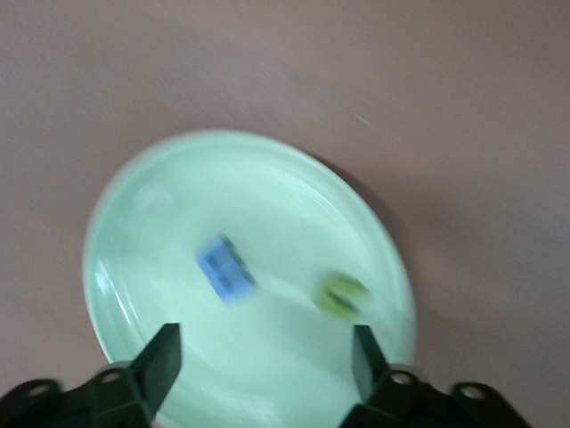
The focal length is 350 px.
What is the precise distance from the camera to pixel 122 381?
0.349 feet

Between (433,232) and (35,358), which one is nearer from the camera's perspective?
(433,232)

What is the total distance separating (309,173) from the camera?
18.4cm

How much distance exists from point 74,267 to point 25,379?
12.1 centimetres

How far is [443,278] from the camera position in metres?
0.192

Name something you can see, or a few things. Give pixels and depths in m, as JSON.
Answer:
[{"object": "plate", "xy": [267, 186], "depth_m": 0.201}]

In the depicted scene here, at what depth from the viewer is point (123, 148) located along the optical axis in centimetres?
22.5

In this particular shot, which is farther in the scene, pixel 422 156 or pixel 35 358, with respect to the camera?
pixel 35 358

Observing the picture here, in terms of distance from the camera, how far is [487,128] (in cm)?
17.3

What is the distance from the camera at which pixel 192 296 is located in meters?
0.230

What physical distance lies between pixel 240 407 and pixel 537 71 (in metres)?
0.257

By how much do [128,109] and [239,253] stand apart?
0.116 metres

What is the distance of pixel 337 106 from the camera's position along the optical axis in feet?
0.619

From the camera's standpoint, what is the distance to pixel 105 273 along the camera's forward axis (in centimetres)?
22.4

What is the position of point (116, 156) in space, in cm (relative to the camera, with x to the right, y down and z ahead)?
(-11.4, -4.1, 22.8)

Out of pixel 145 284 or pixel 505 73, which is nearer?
pixel 505 73

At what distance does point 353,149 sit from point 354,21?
0.065 meters

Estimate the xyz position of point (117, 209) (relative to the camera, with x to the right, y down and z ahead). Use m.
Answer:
(-0.105, -0.005, 0.212)
